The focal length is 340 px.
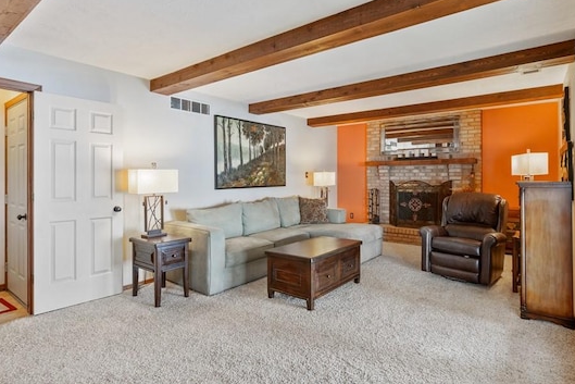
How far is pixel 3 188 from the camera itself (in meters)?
3.92

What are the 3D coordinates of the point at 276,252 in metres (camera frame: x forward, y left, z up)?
(3.43, 0.10, -0.60)

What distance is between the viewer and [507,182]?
5474 mm

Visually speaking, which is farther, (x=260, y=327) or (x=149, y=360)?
(x=260, y=327)

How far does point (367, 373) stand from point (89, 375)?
1.73 m

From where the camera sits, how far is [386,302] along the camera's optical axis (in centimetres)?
334

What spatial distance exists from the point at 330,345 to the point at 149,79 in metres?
3.52

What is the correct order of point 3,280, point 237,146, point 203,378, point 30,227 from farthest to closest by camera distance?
point 237,146, point 3,280, point 30,227, point 203,378

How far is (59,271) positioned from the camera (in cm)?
337

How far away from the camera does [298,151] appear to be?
648cm

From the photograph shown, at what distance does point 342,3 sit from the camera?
229 centimetres

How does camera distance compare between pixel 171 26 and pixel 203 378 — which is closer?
pixel 203 378

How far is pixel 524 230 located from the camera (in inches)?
113

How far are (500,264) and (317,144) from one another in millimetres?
4003

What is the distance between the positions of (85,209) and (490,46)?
4.18m

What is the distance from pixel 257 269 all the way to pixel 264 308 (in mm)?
917

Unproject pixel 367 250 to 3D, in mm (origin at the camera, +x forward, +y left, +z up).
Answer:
(4913, -1167, -844)

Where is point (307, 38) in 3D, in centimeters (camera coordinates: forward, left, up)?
(261, -15, 118)

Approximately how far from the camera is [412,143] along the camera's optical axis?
640cm

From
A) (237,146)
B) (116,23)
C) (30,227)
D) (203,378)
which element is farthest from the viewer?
(237,146)

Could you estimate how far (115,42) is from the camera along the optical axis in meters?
3.01

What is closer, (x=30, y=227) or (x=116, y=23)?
(x=116, y=23)

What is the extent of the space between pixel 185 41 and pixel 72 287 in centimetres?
257
